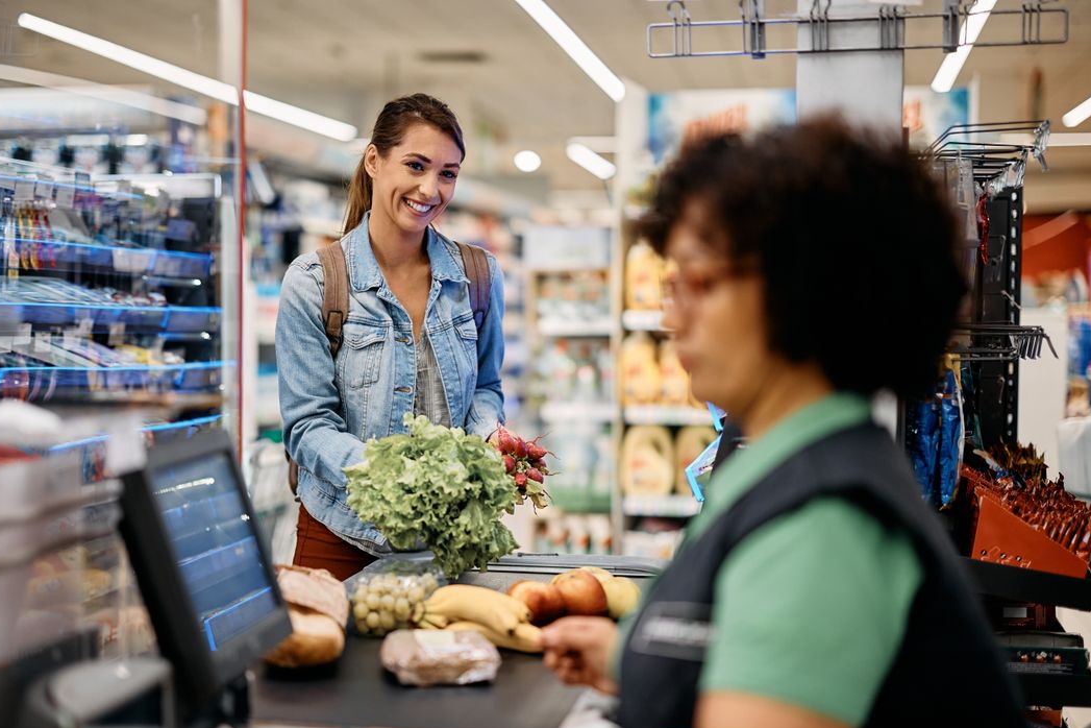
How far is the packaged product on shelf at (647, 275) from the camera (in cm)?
637.9
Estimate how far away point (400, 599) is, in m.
2.000
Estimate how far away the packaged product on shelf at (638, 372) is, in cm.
636.7
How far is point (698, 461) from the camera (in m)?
6.355
